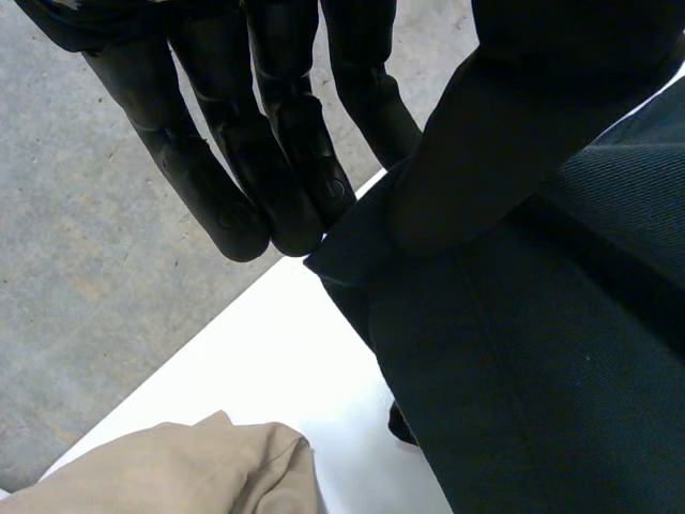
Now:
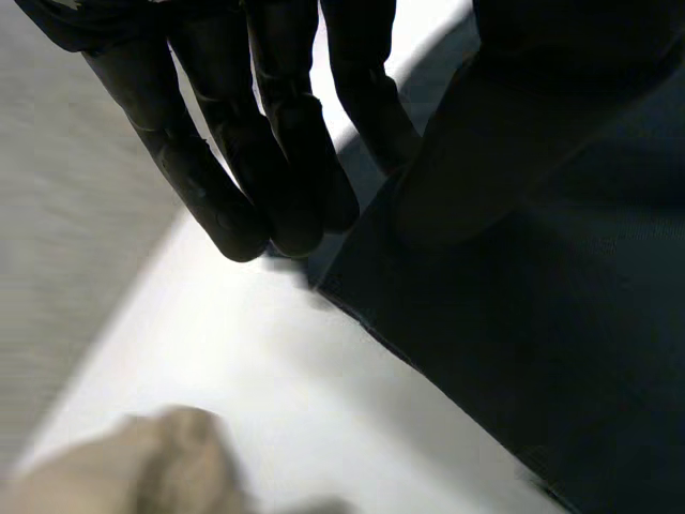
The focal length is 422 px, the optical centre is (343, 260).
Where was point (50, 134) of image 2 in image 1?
hidden
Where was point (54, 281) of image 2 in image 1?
[208, 273]
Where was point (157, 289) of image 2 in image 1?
[300, 309]
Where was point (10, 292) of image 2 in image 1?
[172, 273]
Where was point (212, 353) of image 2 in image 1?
[345, 396]
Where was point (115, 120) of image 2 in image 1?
hidden
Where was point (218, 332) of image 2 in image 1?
[356, 375]
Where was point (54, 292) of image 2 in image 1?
[205, 283]
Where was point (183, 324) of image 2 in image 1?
[320, 354]
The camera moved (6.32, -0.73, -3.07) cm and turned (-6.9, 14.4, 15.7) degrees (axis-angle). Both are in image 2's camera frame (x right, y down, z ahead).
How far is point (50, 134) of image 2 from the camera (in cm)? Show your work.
Same point in image 1: hidden, so can't triangulate
Depth by eye ≈ 56.4 cm
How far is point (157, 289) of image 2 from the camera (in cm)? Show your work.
Same point in image 1: (300, 309)
Lens distortion: small
With the camera's turn undone = (300, 309) rotated by (6.9, -14.4, -15.7) degrees = (199, 285)
Parallax in x = 199 − 157 = 42 px
Pixels from centre = 199 − 343 = -144 px
Depth = (focal length × move right − pixels from centre × move ahead) ÷ parallax = (422 × 6.32 − (-144) × (-3.07)) ÷ 42 = (2667.04 − 442.08) ÷ 42 = 2224.96 ÷ 42 = 53.0 cm
